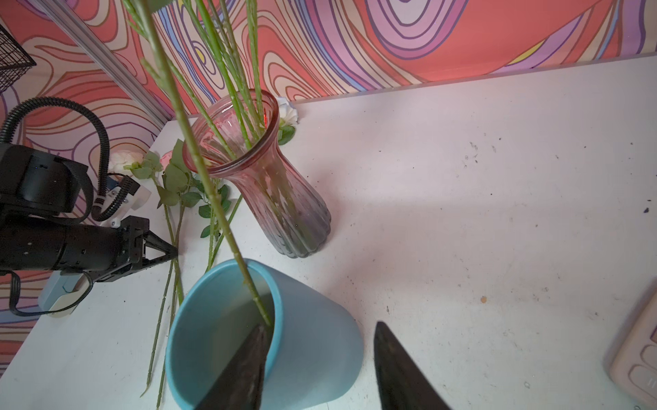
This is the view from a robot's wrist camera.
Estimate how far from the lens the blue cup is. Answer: 14.7 cm
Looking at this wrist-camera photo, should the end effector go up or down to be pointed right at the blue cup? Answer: Down
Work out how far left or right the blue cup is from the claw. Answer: 0.3 cm to the left
